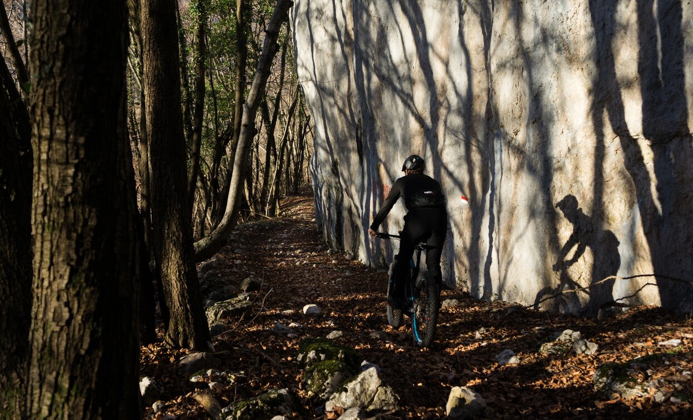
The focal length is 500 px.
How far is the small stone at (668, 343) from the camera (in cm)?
420.3
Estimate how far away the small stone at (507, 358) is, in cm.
481.2
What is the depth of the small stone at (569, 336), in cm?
490.6
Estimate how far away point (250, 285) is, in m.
8.203
